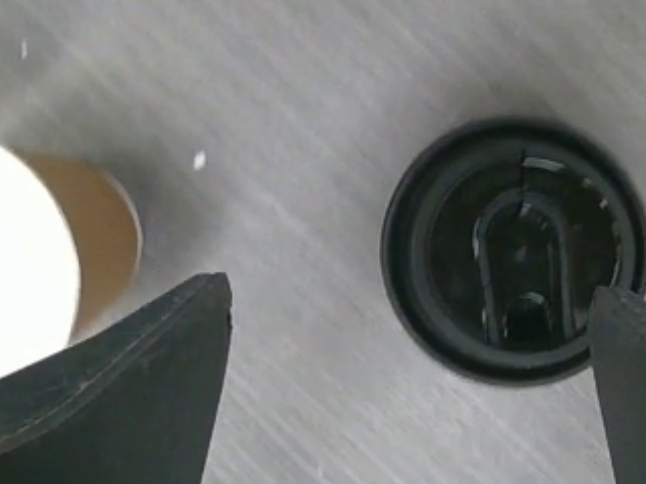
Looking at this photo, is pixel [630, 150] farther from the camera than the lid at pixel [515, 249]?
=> Yes.
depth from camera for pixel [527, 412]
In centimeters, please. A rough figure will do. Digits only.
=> 31
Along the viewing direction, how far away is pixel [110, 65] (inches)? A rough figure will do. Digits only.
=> 12
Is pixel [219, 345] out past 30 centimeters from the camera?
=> No.
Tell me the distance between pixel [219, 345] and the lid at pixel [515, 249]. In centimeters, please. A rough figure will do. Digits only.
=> 12
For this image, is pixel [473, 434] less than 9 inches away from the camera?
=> No.
